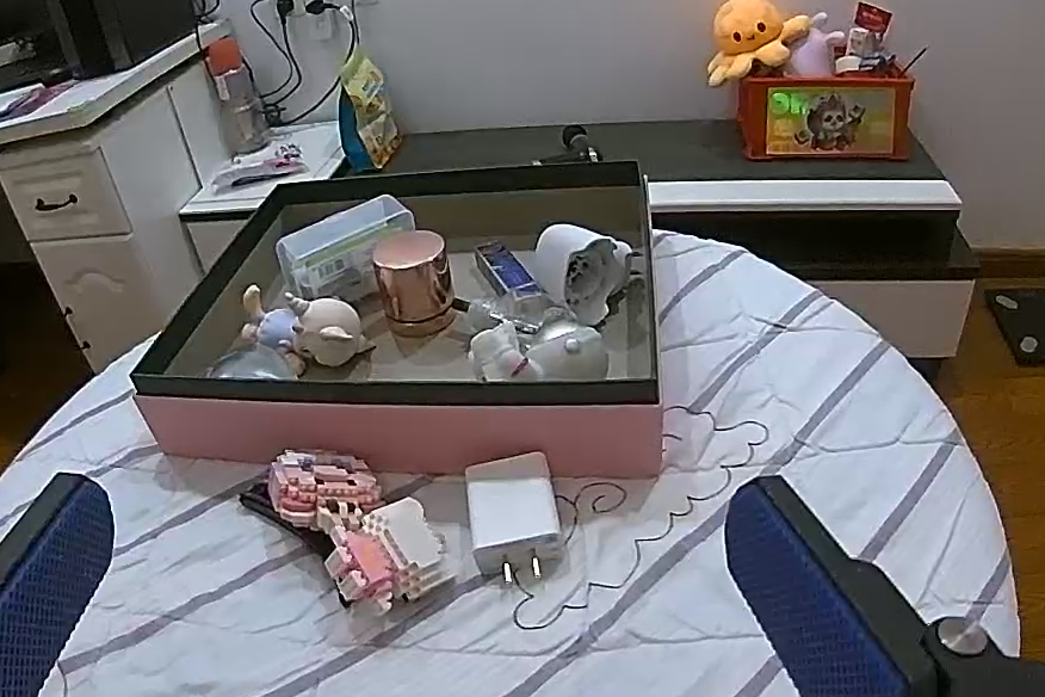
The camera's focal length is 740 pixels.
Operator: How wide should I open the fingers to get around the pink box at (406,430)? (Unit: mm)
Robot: 294 millimeters
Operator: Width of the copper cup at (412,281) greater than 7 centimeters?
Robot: no
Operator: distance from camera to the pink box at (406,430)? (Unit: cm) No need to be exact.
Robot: 35 centimeters
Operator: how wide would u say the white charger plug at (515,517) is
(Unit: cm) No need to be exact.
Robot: 4 centimeters
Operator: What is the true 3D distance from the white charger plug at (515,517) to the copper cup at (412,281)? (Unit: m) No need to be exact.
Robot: 0.17 meters
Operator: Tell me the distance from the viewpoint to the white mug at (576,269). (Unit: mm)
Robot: 432 millimeters
